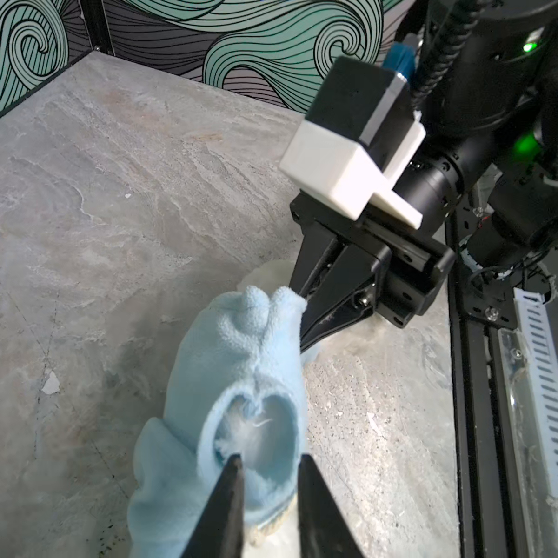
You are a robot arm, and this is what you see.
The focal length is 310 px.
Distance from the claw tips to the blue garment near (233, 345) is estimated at 71 mm.
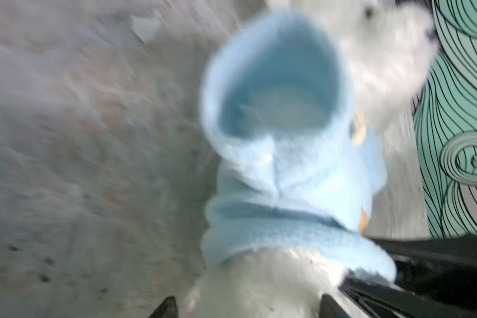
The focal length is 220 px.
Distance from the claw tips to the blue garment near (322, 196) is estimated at 55 mm.
